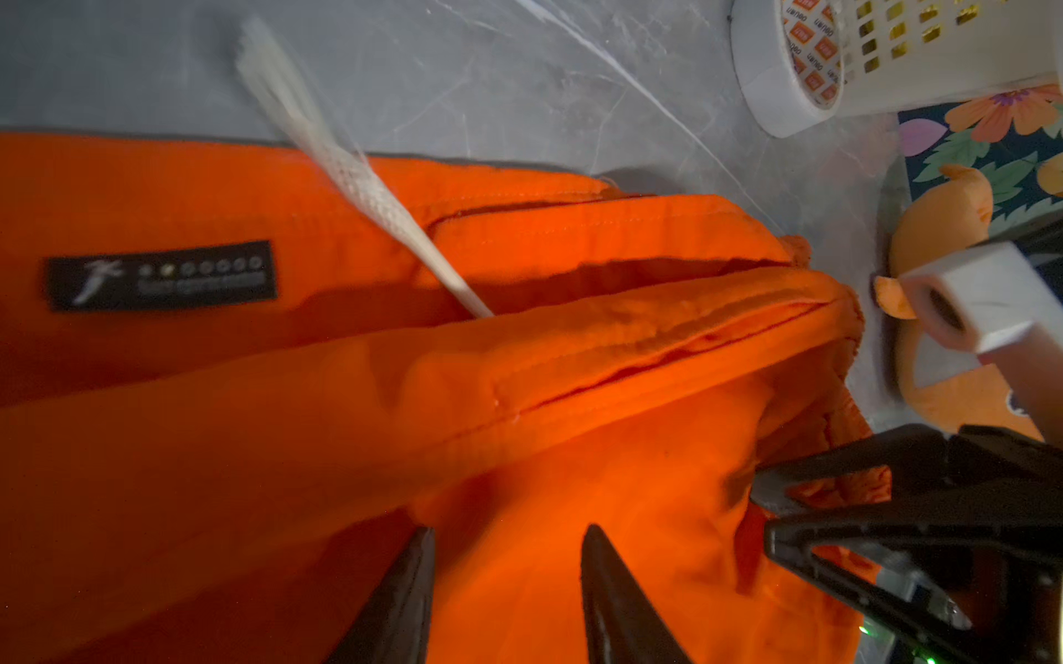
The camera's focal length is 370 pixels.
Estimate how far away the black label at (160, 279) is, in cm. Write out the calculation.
Physical size ≈ 1.3 cm
Edge pixels: (158, 252), (163, 310)
Apparent size = √((163 − 158)² + (310 − 252)²) = 58 px
Depth = focal length × physical size ÷ apparent size = 370 × 1.3 ÷ 58 = 8.3 cm
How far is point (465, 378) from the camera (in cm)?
9.2
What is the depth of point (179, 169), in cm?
8.7
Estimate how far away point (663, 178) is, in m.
0.184
